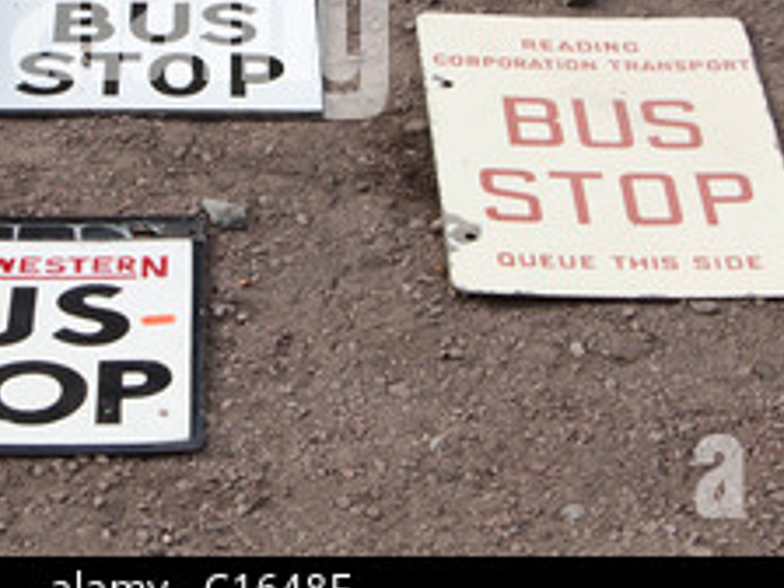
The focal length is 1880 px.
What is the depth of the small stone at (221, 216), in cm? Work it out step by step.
Opposite edges: (201, 209), (248, 220)
Physical span: about 9.8 cm
Span in pixels = sqrt((248 - 201)^2 + (220 - 209)^2) = 48 px
Depth = focal length * physical span / span in pixels = 1880 * 9.8 / 48 = 383.8 cm
